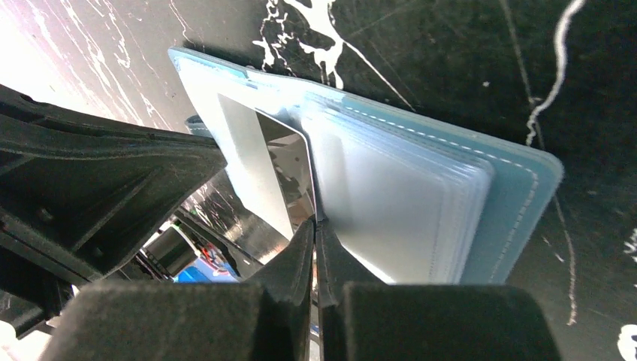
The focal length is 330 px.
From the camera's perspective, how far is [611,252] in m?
0.077

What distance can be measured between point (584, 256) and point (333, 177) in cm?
7.4

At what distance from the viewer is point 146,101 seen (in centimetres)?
23.6

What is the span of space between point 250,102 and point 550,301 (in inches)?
4.78

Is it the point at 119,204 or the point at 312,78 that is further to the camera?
the point at 119,204

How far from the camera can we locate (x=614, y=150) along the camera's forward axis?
0.063m

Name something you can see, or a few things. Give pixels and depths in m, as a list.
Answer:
- card holder [511,203]: 0.079 m

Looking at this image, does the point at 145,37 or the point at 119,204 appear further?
the point at 145,37

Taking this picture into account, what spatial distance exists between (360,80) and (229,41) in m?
0.060

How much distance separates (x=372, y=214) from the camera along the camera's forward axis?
0.370 ft

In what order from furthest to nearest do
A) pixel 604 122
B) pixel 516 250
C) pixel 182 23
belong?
pixel 182 23 → pixel 516 250 → pixel 604 122

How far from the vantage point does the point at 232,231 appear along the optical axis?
1.062ft

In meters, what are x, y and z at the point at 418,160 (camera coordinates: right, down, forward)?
(0.026, -0.006, 0.085)

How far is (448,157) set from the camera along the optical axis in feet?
0.263

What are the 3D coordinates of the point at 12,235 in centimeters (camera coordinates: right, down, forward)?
(-10.4, 1.8, 11.0)

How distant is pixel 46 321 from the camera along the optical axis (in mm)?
120

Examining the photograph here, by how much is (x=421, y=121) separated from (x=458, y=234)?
0.033 m

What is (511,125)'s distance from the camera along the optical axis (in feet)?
0.241
